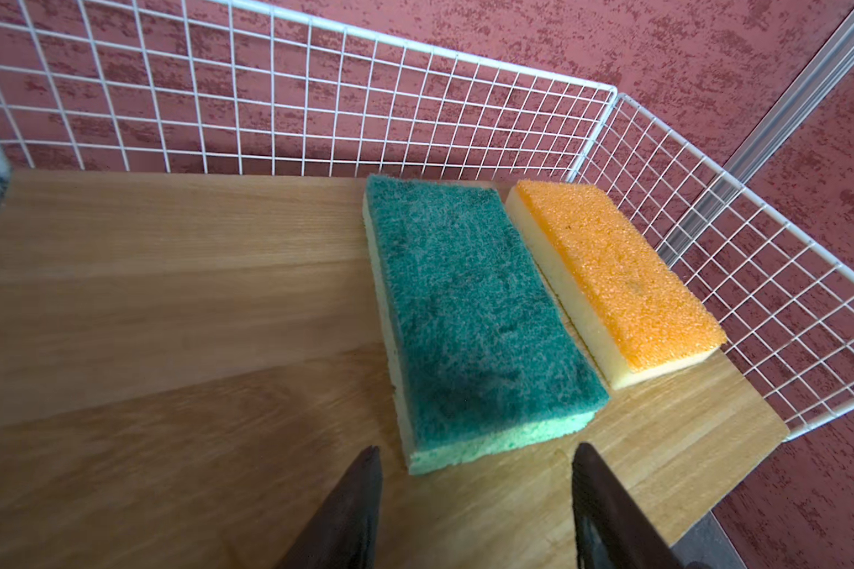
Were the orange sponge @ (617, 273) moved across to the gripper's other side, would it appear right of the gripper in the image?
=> No.
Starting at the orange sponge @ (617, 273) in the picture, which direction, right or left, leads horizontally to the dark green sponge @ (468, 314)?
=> Left.
